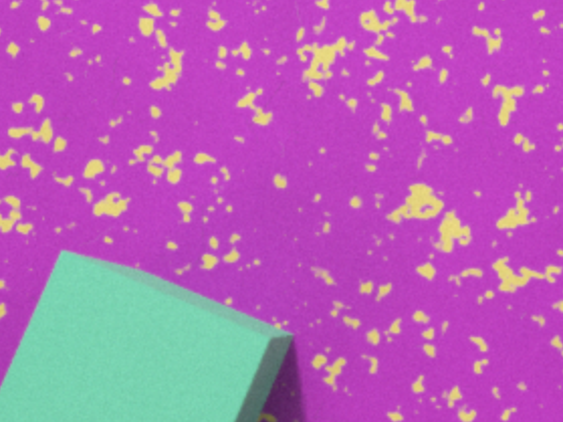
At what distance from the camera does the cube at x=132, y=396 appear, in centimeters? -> I'd say 11.6 cm.
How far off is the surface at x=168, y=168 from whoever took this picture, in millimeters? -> Around 169 mm.
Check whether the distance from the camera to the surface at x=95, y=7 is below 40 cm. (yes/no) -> Yes
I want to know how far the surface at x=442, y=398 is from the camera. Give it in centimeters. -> The surface at x=442, y=398 sits about 14.9 cm away.
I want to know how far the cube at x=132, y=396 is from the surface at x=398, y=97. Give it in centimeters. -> It comes to 9.9 cm.
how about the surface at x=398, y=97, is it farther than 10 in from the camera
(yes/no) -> No
